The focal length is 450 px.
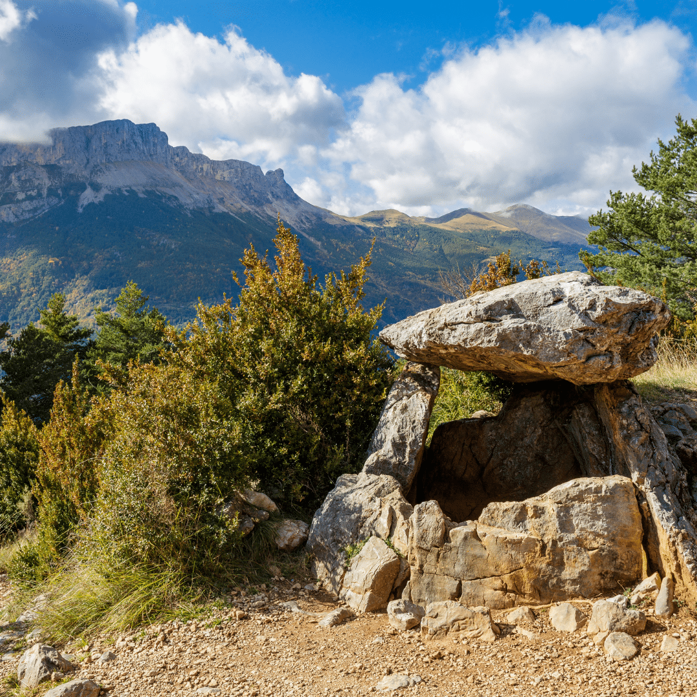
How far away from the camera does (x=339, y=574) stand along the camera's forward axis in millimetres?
5590

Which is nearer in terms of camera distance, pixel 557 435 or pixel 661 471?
pixel 661 471

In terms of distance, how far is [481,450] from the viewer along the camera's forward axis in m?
7.97

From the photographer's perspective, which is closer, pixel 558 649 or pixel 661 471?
pixel 558 649

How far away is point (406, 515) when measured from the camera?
224 inches

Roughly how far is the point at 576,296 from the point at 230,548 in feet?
17.8

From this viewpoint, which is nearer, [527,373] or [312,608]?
[312,608]

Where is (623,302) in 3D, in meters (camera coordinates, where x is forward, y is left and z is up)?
(5.41, -3.30, 0.55)

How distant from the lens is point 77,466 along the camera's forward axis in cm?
715

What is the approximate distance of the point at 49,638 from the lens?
491cm

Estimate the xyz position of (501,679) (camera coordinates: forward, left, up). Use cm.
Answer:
(382, -130, -281)

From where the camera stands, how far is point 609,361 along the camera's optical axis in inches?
217

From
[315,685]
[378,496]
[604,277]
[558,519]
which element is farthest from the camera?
[604,277]

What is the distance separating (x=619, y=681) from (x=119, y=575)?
5092 millimetres

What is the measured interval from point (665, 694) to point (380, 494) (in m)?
3.37

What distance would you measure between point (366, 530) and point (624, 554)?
9.62ft

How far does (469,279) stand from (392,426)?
461 inches

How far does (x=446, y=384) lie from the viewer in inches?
412

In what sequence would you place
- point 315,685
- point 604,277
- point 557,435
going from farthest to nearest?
point 604,277, point 557,435, point 315,685

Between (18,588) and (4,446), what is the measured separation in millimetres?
3758

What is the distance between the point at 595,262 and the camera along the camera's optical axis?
20.8 m

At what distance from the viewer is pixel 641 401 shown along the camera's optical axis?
5934mm

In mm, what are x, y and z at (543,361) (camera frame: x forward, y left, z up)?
(5672, -2451, -159)
